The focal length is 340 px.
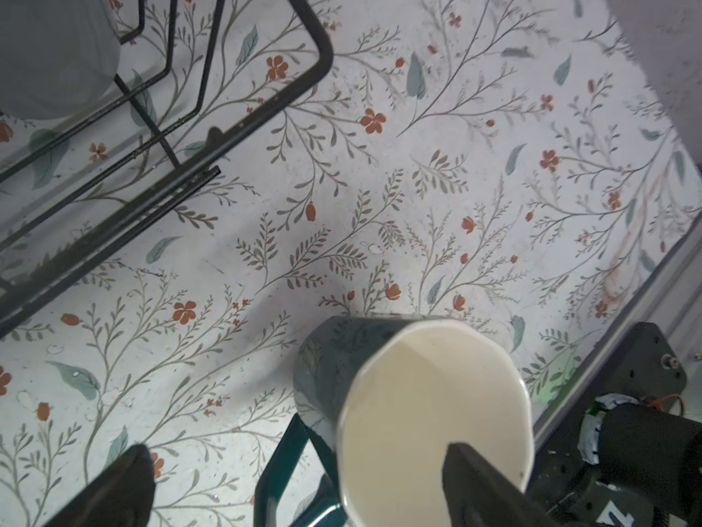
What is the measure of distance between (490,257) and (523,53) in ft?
0.540

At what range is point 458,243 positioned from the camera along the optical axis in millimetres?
275

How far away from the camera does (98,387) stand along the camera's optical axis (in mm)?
176

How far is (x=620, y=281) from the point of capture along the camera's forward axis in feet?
1.106

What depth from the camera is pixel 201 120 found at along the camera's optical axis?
206 millimetres

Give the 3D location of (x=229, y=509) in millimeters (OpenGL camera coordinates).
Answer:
(-77, -145, -200)

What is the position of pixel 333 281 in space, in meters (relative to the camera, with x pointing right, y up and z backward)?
(-0.015, -0.012, -0.234)

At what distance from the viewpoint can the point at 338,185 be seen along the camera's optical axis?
0.239m

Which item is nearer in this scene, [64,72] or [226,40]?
[64,72]

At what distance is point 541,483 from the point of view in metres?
0.280

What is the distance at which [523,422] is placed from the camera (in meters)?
0.142

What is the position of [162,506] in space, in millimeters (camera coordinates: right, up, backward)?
(-113, -137, -185)

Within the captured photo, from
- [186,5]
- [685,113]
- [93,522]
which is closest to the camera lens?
[93,522]

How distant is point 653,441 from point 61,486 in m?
0.386

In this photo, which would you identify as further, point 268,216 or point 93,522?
point 268,216

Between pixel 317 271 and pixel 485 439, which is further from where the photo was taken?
pixel 317 271

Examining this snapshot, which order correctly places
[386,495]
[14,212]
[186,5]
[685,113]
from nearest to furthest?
[386,495]
[14,212]
[186,5]
[685,113]

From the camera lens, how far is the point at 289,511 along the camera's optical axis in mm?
214

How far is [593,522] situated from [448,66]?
1.167 feet

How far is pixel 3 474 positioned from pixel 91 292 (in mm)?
102

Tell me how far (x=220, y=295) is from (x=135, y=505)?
0.441ft

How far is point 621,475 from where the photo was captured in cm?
28.0

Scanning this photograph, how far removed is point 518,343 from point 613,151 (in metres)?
0.190
